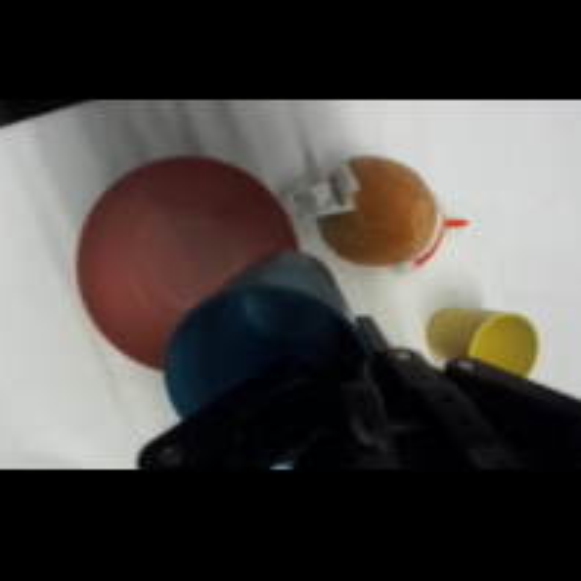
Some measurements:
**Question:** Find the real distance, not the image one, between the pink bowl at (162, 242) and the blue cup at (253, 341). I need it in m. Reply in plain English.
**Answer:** The distance from the pink bowl at (162, 242) to the blue cup at (253, 341) is 0.187 m.

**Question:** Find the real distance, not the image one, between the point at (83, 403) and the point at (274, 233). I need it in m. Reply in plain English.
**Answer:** The distance from the point at (83, 403) to the point at (274, 233) is 0.240 m.

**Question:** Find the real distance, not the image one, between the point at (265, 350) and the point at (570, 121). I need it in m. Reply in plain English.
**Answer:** The distance from the point at (265, 350) to the point at (570, 121) is 0.488 m.

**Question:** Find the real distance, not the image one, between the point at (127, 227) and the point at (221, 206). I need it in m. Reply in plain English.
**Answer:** The distance from the point at (127, 227) to the point at (221, 206) is 0.083 m.

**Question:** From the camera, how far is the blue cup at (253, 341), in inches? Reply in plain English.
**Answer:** The blue cup at (253, 341) lies at roughly 7.4 in from the camera.

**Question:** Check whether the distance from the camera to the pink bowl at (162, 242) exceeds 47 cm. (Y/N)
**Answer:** N

